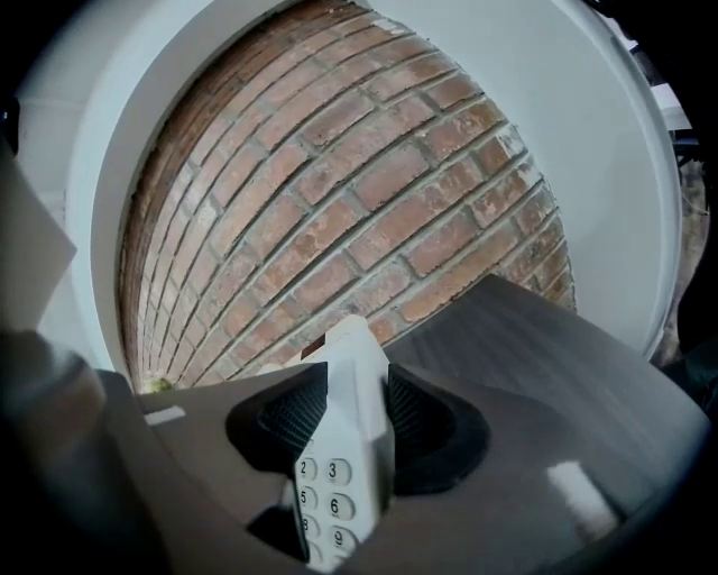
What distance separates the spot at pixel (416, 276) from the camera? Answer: 10.0 inches or so.
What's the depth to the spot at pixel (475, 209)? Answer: Close to 8.5 inches.
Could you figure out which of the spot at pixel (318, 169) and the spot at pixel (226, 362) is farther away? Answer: The spot at pixel (226, 362) is further away.
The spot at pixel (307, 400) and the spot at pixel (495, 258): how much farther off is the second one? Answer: 6.1 inches.
